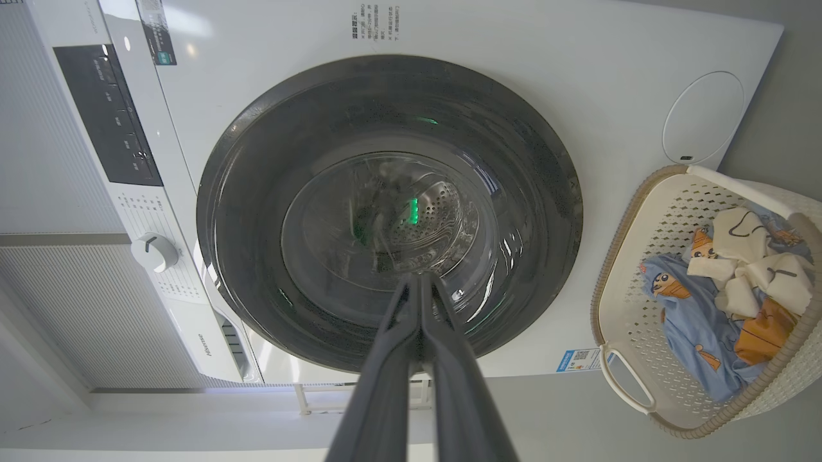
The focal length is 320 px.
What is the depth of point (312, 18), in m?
0.283
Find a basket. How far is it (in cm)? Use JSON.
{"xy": [681, 197], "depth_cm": 38.5}
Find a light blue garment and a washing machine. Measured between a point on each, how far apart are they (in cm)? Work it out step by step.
Light blue garment: pixel (697, 326), depth ~ 33.7 cm
Washing machine: pixel (363, 142), depth ~ 33.8 cm
Difference across the image ~ 42.0 cm
Depth difference = 33.8 - 33.7 = 0.1 cm
Distance = sqrt(difference across the image**2 + depth difference**2) = sqrt(42.0**2 + 0.1**2) = 42.0 cm
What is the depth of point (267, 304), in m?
0.432
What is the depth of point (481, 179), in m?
0.377
